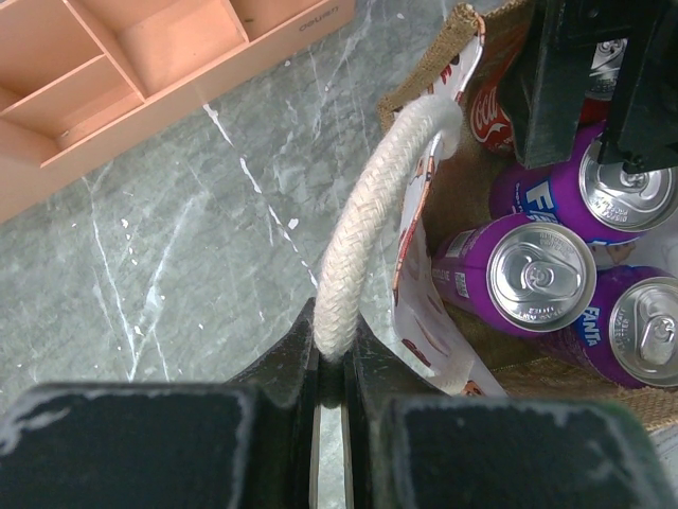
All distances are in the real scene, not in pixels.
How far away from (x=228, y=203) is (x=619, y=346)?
0.863ft

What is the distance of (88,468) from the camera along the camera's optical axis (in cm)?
3.0

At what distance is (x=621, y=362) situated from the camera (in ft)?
0.662

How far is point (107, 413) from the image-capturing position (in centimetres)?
3.2

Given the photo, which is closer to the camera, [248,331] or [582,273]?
[582,273]

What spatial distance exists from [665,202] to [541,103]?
0.311 ft

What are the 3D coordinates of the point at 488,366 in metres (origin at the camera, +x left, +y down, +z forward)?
(-0.115, 0.082, 0.313)

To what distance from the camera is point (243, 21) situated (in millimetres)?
311

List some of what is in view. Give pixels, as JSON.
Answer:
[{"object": "red can", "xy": [493, 106]}]

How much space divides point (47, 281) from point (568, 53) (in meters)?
0.362

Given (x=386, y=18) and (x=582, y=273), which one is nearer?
(x=582, y=273)

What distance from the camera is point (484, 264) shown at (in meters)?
0.209

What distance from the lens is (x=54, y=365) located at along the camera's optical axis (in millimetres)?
316

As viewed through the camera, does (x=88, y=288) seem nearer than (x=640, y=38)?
No

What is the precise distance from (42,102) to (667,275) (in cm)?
37.7

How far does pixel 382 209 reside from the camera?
87mm

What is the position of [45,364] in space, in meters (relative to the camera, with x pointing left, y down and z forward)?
(0.225, 0.082, 0.316)

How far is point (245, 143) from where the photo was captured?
0.315 metres
